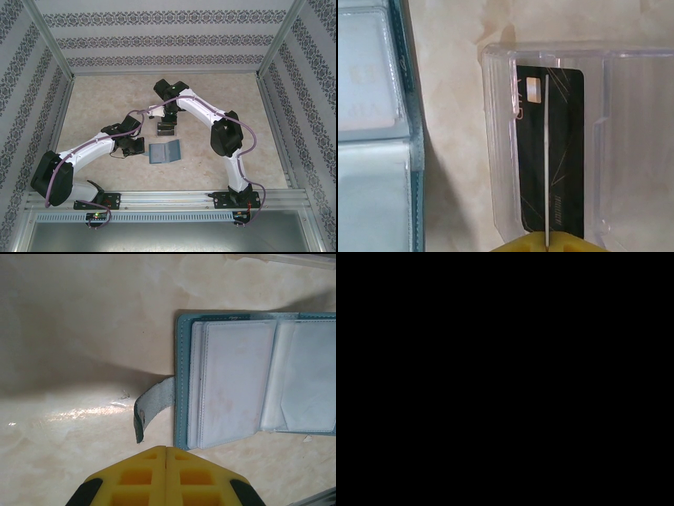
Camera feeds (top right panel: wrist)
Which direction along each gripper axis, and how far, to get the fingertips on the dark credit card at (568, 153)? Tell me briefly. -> Head 0.3 inches right, 0.2 inches up and 1.8 inches forward.
